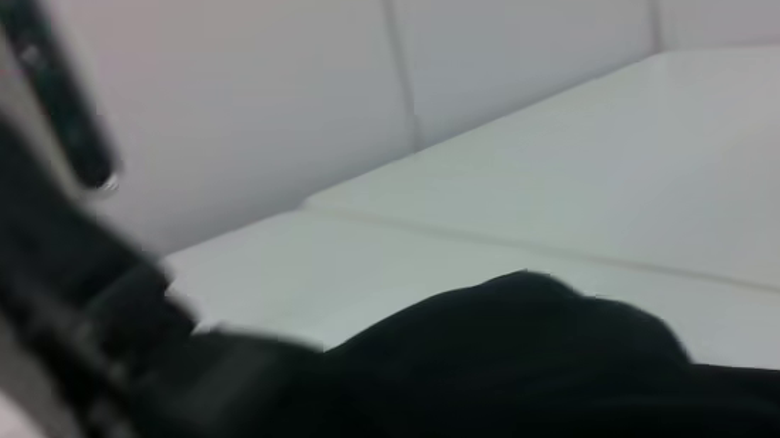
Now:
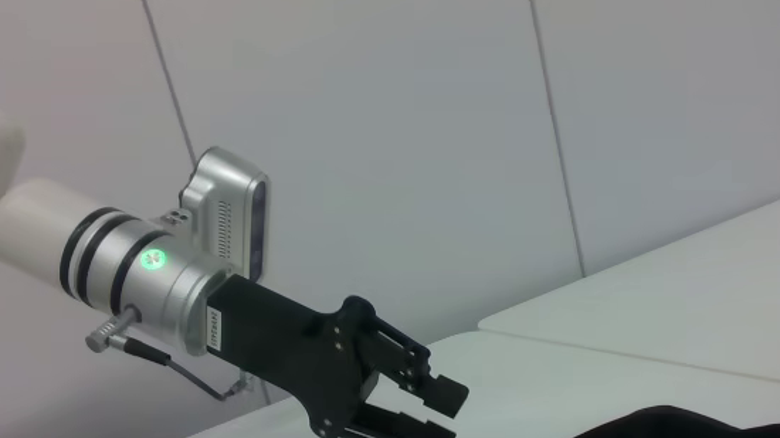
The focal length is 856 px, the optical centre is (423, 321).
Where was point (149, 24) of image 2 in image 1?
out of view
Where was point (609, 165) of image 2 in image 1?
[445, 24]
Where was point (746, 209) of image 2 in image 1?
[587, 77]
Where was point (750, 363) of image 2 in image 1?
[582, 242]
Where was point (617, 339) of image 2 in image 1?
[448, 218]
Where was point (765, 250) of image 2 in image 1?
[603, 121]
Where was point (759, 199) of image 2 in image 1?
[600, 67]
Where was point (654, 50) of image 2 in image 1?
out of view
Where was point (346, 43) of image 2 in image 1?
out of view
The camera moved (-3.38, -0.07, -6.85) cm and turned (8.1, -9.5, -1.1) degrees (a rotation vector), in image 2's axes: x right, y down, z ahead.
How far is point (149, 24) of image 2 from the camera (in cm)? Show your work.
Same point in image 1: out of view, so can't triangulate
Depth ≈ 75.5 cm
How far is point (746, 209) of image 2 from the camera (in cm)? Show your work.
Same point in image 1: (587, 77)
Lens distortion: small
Without the rotation = (587, 77) rotated by (-8.1, 9.5, 1.1) degrees = (737, 200)
Disparity in x = 737 − 746 = -9 px, too small to triangulate
Depth ≈ 109.6 cm
